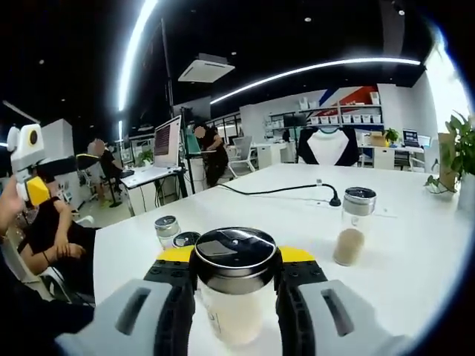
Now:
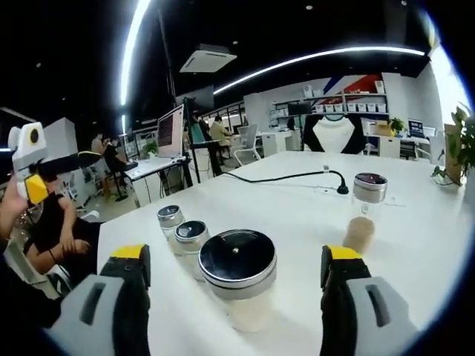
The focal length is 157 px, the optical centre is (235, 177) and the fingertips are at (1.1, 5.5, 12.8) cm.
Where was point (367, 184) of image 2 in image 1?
[356, 198]
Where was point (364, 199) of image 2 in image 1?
[353, 212]
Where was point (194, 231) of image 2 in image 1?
[190, 241]
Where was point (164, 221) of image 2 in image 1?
[161, 231]
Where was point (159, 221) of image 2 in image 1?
[156, 230]
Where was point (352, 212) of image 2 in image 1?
[343, 224]
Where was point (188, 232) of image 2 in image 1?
[185, 242]
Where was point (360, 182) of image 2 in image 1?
[349, 197]
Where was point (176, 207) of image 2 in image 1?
[172, 217]
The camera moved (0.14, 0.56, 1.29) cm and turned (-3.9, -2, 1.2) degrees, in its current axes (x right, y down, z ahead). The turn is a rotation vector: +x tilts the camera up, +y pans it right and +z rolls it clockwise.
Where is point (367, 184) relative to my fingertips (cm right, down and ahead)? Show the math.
In image 1: (356, 198)
Lens distortion: too large to triangulate
Depth by eye ~ 14.6 cm
Right of the camera ~ 16.9 cm
Down from the camera ~ 0.9 cm
Offset = (right, down, depth) - fingertips = (16.9, 0.9, 14.6) - (1.1, 5.5, 12.8) = (15.8, -4.6, 1.8) cm
Between the fingers? no
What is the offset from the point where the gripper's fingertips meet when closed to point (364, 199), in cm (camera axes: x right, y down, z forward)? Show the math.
In image 1: (353, 212)
Lens distortion: too large to triangulate
Depth by eye ~ 15.0 cm
Right of the camera ~ 16.8 cm
Down from the camera ~ 2.9 cm
Offset = (right, down, depth) - fingertips = (16.8, 2.9, 15.0) - (1.1, 5.5, 12.8) = (15.7, -2.6, 2.2) cm
Between the fingers? no
